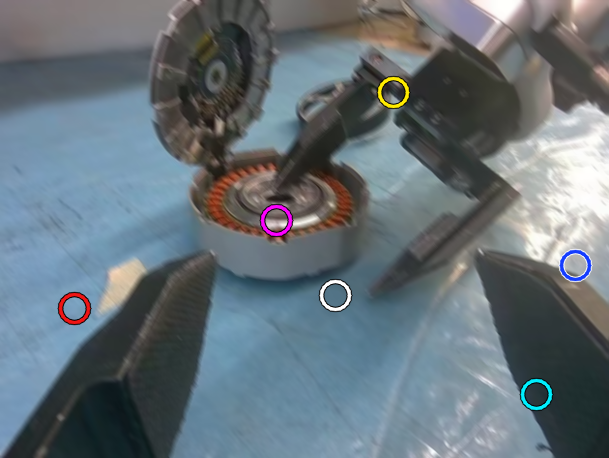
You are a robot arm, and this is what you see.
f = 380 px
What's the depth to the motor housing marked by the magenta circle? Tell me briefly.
Somewhere near 0.179 m.

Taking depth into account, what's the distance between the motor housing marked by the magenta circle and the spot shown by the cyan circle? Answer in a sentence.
The distance is about 0.125 m.

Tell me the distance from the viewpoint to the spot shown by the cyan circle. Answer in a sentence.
It's roughly 0.077 m from the lens.

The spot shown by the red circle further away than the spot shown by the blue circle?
no

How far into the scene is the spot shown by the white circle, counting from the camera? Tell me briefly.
0.180 m.

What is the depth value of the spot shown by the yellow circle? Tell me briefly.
0.188 m or so.

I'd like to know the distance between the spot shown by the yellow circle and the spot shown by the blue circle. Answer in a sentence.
I get 0.135 m.

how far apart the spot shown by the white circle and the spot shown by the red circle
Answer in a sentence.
The distance is about 0.119 m.

